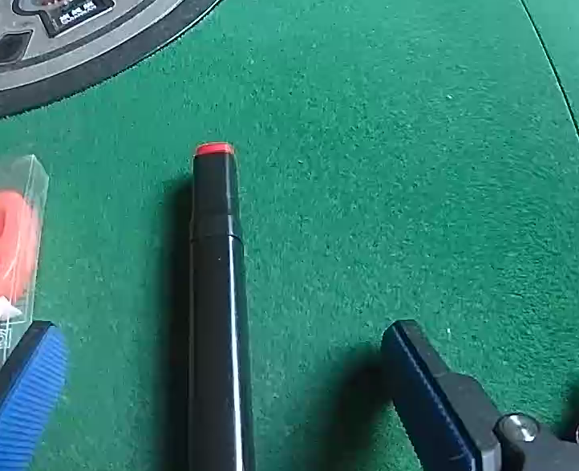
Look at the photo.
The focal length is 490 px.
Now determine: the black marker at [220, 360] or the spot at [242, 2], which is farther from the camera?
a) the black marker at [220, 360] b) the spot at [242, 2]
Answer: b) the spot at [242, 2]
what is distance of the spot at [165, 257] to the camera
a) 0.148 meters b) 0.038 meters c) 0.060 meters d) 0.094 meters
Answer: a) 0.148 meters
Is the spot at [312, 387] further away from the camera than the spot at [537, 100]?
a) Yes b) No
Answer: b) No
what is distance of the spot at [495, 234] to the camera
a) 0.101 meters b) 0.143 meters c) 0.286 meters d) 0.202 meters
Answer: b) 0.143 meters
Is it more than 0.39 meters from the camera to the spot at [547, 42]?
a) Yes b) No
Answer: b) No
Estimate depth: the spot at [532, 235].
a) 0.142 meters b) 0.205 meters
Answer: a) 0.142 meters
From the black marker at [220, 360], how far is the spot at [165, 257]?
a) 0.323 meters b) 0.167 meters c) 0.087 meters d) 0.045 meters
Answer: d) 0.045 meters
